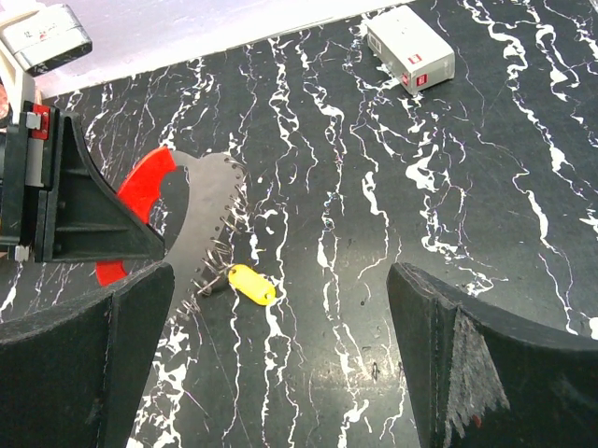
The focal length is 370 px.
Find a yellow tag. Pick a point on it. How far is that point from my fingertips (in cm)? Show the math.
Where the fingertips would meet: pixel (279, 268), depth ≈ 14.9 cm
Yellow tag: pixel (246, 280), depth ≈ 34.7 cm
Ahead = object depth - fingertip depth = 34.7 - 14.9 = 19.8 cm
Right of the fingertips ≈ -4.2 cm
Down from the fingertips ≈ 3.3 cm
Total distance = √(ahead² + right² + down²) = √(19.8² + (-4.2)² + 3.3²) = 20.5 cm
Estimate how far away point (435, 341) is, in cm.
10.1
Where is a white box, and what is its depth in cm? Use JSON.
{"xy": [412, 50], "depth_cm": 40.9}
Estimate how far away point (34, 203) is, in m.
0.229
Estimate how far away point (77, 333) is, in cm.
8.1
